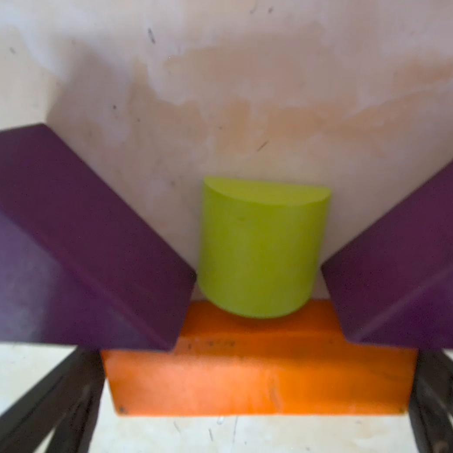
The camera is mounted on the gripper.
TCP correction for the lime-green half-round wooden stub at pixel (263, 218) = 0.4cm right, 5.1cm up
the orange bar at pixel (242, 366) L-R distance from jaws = 0.1cm left
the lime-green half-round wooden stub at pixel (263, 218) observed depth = 6.8cm
